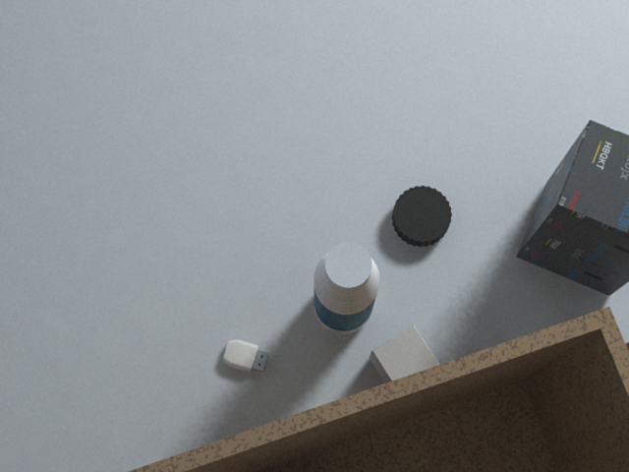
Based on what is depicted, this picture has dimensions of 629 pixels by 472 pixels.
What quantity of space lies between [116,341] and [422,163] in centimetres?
27.4

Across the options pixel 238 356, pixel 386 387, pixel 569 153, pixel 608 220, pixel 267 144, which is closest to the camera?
pixel 386 387

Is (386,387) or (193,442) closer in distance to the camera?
(386,387)

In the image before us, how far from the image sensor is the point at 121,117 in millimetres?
821

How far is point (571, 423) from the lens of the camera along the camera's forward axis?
0.667 m

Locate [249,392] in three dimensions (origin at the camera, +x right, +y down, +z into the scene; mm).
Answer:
(-49, 117, 763)

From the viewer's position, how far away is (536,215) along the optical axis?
769 mm

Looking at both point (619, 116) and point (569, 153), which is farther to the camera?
point (619, 116)

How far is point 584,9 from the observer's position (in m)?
0.846

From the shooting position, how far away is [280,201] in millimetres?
802

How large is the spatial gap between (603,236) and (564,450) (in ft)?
0.499

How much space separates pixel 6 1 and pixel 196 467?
486 millimetres

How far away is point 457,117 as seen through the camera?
0.821 meters

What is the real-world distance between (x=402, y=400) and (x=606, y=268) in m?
0.235

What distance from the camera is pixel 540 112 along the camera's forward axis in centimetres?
82.2

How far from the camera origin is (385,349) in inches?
28.92

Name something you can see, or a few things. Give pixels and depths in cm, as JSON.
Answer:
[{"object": "cap", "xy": [422, 215], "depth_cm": 78.2}, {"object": "plug", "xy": [245, 356], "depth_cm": 76.1}]

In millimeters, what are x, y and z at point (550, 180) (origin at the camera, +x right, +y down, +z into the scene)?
(178, -42, 771)
